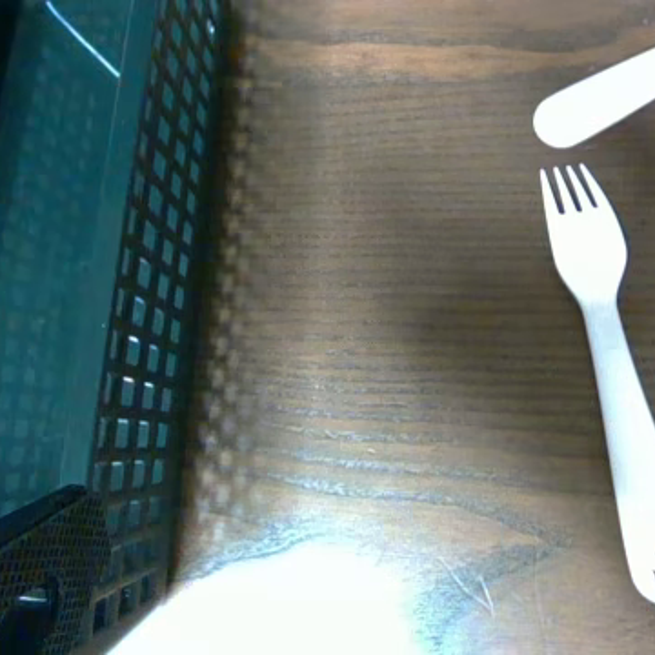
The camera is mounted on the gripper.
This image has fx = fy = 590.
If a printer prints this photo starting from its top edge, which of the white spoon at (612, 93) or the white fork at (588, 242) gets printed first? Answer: the white spoon
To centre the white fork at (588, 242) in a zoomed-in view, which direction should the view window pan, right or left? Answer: right
